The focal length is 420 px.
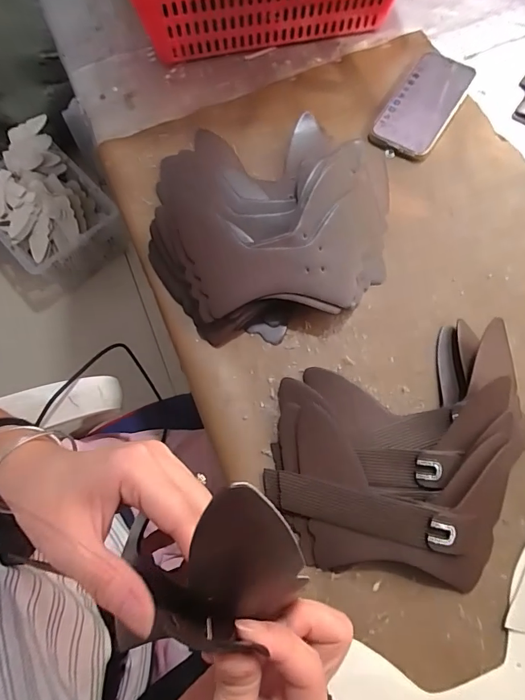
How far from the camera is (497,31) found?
56.2 cm

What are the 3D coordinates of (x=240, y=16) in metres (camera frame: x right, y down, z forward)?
(-0.026, -0.401, 0.498)

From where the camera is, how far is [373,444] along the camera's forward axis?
0.372m

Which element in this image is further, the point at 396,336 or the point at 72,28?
the point at 72,28

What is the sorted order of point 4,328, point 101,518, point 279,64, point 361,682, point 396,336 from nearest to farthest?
point 101,518 < point 361,682 < point 396,336 < point 279,64 < point 4,328

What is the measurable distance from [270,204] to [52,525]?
1.208ft

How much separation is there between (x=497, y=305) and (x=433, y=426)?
15.9 cm

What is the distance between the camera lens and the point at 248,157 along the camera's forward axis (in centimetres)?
50.3

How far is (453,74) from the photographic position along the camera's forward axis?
515 millimetres

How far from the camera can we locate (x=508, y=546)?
0.358 meters

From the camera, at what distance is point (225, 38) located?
528 mm

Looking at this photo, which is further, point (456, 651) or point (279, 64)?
point (279, 64)

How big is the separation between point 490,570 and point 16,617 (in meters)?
0.376

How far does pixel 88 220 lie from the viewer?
1.183 metres

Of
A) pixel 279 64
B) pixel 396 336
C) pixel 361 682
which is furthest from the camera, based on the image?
pixel 279 64

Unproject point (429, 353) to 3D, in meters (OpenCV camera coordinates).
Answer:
(0.169, 0.004, 0.420)

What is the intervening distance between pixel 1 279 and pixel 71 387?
1.052 metres

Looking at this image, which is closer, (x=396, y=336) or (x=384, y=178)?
(x=396, y=336)

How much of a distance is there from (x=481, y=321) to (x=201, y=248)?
0.296 m

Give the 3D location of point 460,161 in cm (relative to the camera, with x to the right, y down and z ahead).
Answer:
(23.4, -22.2, 49.0)

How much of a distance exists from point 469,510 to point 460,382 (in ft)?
0.392

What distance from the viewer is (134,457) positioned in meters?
0.220

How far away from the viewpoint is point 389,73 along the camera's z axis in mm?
533
